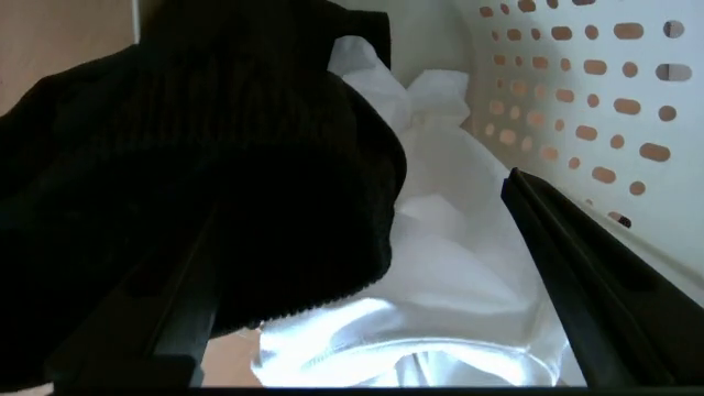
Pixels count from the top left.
depth reading for pixel (440, 255) (mm) ... 258
depth reading for pixel (527, 108) (mm) ... 433
depth reading for pixel (600, 122) (mm) ... 357
depth reading for pixel (593, 28) (mm) ... 321
depth reading for pixel (479, 219) (mm) ... 303
